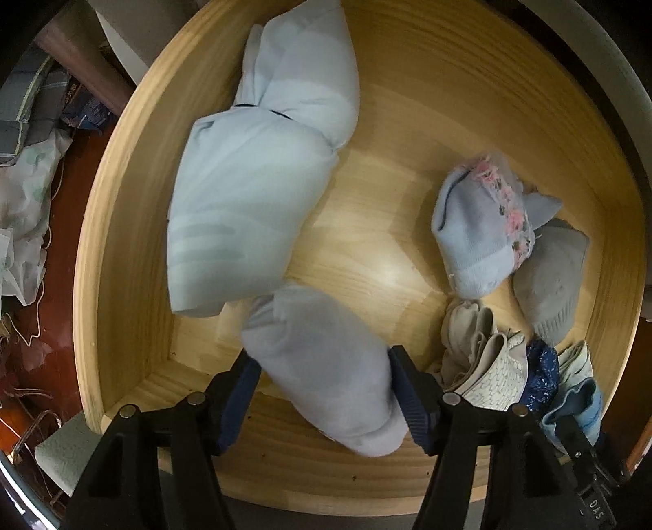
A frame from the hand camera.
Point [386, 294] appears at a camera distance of 5 in.
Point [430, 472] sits 4 in from the camera.
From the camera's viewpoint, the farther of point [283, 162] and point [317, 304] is point [317, 304].
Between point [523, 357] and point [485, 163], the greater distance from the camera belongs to point [523, 357].
